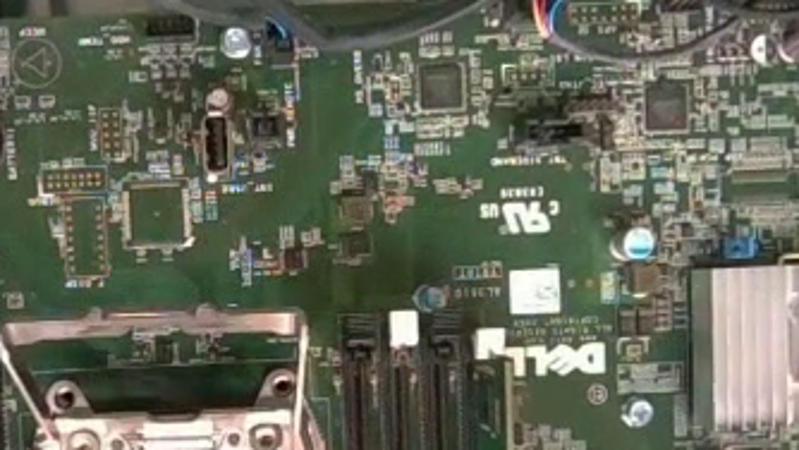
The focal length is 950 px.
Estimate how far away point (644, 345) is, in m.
0.249
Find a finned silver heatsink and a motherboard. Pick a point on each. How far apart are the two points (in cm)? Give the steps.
Finned silver heatsink: at (788, 333), depth: about 23.9 cm
Motherboard: at (587, 350), depth: about 24.9 cm
Offset across the image: about 4.8 cm
Depth offset = 24.9 - 23.9 = 1.0 cm
Straight-line distance = sqrt(offset across the image^2 + depth offset^2) = sqrt(4.8^2 + 1.0^2) = 4.9 cm
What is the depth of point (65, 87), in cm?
24.1
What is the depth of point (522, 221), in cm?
24.6
